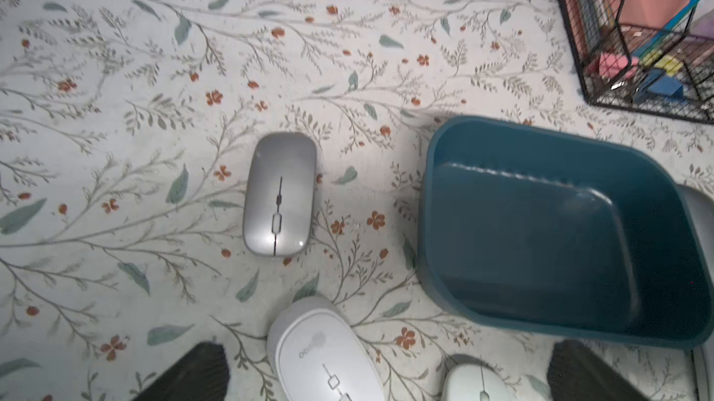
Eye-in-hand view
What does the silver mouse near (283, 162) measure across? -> 0.055 meters
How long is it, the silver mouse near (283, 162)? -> 0.104 meters
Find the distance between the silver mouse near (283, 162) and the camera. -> 0.300 meters
